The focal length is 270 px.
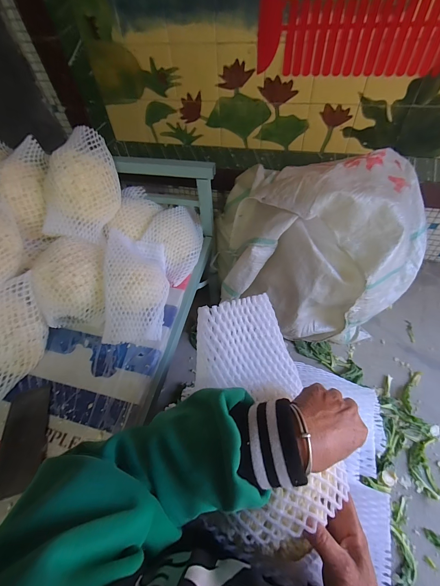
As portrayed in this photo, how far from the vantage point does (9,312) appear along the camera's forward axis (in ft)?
1.84

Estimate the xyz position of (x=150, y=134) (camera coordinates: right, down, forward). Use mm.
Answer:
(-275, -625, 1074)

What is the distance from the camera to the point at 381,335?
1.05m

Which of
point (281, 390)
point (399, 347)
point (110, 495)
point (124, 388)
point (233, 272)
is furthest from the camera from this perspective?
point (399, 347)

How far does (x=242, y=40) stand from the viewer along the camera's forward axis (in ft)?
2.62

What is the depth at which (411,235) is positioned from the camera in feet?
2.57

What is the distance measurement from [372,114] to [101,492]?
1.13m

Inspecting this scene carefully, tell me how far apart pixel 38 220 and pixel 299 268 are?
0.65 meters

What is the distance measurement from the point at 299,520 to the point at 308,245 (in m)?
0.55

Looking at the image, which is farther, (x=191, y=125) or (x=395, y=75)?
(x=191, y=125)

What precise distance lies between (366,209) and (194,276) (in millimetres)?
458

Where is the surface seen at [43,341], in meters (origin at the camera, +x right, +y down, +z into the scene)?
(-0.388, 0.108, 0.598)

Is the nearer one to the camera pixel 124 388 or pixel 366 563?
pixel 366 563

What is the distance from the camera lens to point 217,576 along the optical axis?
23.5 cm

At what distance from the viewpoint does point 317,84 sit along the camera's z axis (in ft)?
2.75

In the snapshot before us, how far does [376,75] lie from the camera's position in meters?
0.79

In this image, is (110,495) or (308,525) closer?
(110,495)

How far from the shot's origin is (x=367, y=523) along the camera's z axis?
0.36 m

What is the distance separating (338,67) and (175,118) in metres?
0.55

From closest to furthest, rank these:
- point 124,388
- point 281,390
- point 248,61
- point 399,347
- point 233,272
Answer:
point 281,390 < point 124,388 < point 233,272 < point 248,61 < point 399,347

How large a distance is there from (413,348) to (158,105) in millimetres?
1299

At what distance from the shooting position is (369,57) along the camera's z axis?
76.5cm

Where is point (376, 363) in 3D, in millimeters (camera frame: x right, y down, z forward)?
(565, 257, 984)
